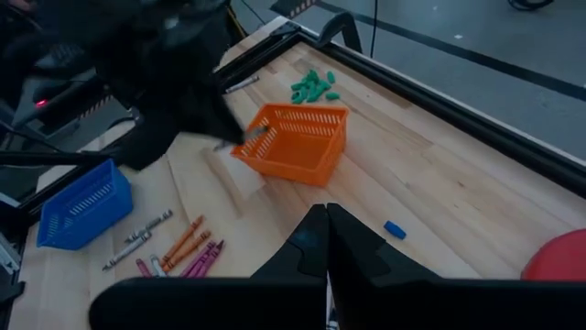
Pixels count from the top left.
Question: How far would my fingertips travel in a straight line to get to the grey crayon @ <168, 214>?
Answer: about 0.448 m

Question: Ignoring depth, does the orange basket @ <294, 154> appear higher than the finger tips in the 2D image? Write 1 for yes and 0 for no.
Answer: 1

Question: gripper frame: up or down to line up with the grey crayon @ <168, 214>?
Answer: down

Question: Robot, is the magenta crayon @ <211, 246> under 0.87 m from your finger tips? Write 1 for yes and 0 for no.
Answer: 1

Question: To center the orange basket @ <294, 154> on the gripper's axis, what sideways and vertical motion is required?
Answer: 0.013 m to the left; 0.093 m down

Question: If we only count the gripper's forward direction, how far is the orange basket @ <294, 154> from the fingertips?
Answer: about 0.354 m

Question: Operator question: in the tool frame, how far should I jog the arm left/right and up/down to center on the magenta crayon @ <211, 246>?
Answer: 0.129 m to the left; 0.196 m down

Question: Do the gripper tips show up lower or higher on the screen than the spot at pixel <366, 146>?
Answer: lower

